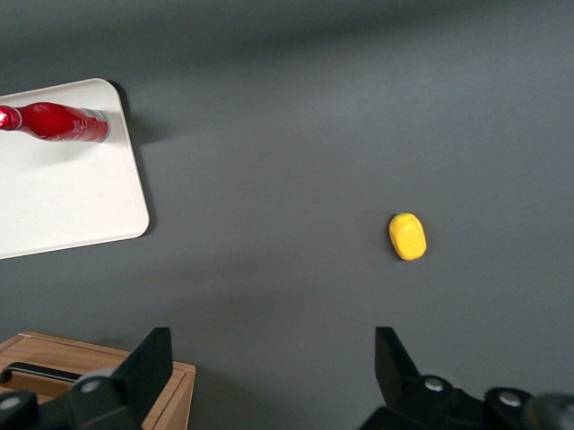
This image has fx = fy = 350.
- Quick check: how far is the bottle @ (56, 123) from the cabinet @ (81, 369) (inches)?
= 15.6
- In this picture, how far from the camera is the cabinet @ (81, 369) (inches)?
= 22.3
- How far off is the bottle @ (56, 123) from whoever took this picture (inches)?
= 17.4
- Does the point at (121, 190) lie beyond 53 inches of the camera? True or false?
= false
